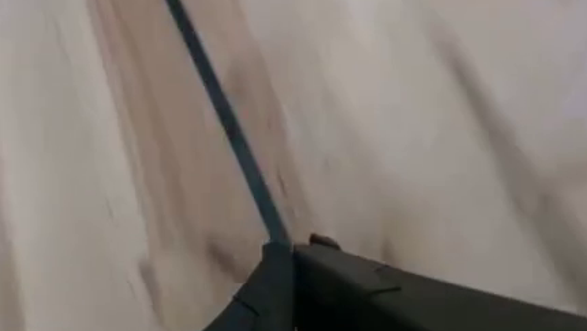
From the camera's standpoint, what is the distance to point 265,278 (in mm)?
82

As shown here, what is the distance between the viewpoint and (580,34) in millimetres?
127

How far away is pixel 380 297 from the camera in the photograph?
0.224ft

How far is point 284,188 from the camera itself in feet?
0.43

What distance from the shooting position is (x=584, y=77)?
124mm

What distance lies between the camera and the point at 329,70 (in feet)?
0.45

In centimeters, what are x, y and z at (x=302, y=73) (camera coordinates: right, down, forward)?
(0.2, -2.8, 13.7)

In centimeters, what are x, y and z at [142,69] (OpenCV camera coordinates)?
(-5.1, -3.3, 14.7)

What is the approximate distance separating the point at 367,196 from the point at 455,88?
0.127 ft

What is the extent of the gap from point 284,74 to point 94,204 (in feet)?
0.24

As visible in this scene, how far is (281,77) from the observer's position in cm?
13.8

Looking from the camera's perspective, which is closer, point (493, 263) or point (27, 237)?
point (493, 263)

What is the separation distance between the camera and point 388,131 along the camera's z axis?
5.09 inches

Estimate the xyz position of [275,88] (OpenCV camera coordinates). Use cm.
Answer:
(-0.6, -2.4, 13.8)

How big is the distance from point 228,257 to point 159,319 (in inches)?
1.13

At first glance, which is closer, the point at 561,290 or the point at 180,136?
the point at 561,290

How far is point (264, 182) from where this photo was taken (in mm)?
132

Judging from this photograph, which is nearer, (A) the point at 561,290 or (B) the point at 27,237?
(A) the point at 561,290

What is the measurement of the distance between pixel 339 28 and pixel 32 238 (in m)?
0.12

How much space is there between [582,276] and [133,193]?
0.13 meters

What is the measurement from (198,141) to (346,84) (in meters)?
0.05
